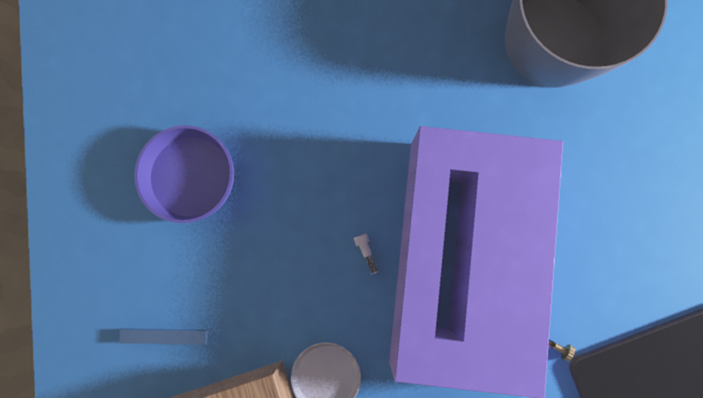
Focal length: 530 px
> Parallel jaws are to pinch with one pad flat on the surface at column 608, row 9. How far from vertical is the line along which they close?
about 79 degrees
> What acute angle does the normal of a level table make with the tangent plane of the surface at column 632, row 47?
about 6 degrees
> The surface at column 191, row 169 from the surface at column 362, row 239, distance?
about 17 cm
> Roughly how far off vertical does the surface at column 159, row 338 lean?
about 90 degrees
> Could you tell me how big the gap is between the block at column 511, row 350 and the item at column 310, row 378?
about 3 cm
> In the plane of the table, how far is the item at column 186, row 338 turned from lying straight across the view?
about 1 degree
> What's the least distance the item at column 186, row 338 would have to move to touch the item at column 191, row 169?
about 9 cm
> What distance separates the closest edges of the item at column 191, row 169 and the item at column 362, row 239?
about 11 cm
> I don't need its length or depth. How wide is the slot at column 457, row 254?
about 2 cm
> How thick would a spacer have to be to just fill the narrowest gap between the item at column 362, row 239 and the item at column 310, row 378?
about 7 cm
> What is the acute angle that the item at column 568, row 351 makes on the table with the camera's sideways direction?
about 28 degrees
